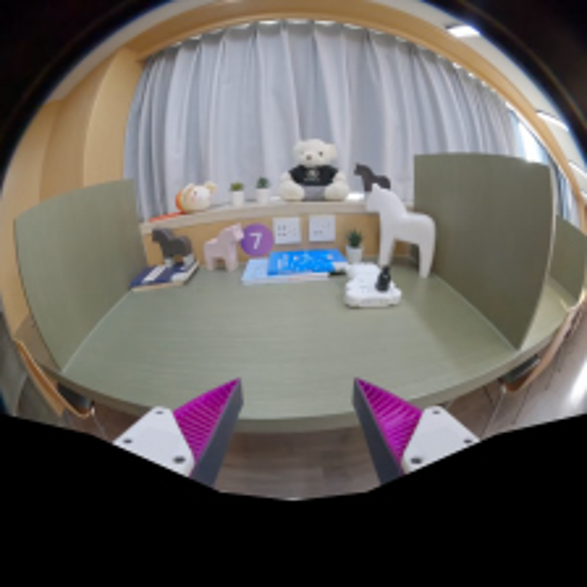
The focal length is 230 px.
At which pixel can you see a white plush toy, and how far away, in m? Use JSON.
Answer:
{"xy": [315, 169], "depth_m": 0.727}

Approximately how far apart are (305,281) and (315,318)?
0.583 ft

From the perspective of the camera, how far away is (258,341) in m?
0.42

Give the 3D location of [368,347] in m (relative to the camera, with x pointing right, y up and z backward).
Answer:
(0.133, -0.097, -0.388)

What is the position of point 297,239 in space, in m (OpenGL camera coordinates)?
(0.012, 0.179, -0.763)

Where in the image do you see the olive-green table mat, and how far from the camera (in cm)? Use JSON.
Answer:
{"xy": [276, 341], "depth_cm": 41.6}

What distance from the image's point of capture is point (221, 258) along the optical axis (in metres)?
0.72

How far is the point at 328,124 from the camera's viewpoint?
92.6 centimetres

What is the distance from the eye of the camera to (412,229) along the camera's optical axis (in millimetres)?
595

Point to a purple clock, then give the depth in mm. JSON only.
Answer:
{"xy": [255, 239], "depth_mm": 760}

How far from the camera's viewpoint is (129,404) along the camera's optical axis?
0.900 feet

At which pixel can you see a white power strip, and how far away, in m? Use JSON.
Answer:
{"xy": [376, 294], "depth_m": 0.484}

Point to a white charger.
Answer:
(373, 271)

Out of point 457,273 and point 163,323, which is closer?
point 163,323

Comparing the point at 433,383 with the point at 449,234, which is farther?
the point at 449,234

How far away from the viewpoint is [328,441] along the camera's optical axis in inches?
35.60

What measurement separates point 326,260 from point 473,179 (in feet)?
1.66

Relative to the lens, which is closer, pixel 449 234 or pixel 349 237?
pixel 449 234

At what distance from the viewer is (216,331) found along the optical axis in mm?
450

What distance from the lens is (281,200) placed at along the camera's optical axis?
782 mm

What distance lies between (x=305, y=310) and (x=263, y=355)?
157 millimetres

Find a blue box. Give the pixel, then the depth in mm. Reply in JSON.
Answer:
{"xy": [294, 265], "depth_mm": 669}

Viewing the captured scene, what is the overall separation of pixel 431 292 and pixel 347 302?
0.26 metres
